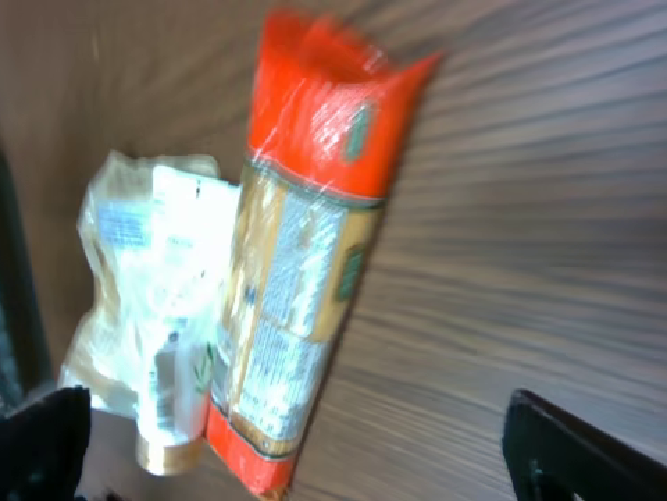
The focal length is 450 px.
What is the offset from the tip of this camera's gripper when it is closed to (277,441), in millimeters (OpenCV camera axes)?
(-27, 84, 183)

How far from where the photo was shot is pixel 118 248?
32.6 centimetres

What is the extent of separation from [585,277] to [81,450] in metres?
0.180

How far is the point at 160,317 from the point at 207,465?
0.173 meters

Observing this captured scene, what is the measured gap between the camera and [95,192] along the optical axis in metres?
0.332

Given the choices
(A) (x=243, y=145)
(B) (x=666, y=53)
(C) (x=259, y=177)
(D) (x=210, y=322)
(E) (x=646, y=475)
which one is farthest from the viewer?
(D) (x=210, y=322)

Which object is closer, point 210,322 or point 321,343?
point 321,343

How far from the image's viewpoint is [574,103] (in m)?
0.172

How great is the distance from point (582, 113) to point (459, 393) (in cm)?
13.6

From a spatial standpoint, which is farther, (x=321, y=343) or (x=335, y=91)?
(x=321, y=343)

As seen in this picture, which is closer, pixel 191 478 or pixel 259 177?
pixel 259 177

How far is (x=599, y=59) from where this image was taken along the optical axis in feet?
0.541

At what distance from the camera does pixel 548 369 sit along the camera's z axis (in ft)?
0.657

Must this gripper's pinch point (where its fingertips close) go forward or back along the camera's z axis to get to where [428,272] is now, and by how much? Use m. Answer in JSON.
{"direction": "forward", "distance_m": 0.126}

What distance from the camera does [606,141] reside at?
17.0 centimetres

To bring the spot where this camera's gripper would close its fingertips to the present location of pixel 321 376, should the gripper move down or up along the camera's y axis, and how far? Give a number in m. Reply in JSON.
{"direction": "down", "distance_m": 0.039}

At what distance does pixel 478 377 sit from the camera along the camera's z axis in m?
0.220

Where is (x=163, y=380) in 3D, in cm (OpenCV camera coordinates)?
(-11.3, 8.6, 28.9)

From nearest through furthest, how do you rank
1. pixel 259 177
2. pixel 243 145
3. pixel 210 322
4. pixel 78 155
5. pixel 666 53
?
pixel 666 53 < pixel 259 177 < pixel 243 145 < pixel 210 322 < pixel 78 155

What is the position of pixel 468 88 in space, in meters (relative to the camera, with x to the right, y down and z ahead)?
(0.056, -0.067, 0.191)

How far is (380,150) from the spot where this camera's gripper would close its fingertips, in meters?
0.130

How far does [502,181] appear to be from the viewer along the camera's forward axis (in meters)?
0.193

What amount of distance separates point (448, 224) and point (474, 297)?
3.5 centimetres

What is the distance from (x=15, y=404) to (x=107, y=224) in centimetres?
38.7

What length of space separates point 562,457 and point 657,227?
12.5cm

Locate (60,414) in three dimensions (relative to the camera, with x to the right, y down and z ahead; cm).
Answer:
(-5.1, 3.0, 7.9)

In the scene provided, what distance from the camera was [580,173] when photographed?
0.579 feet
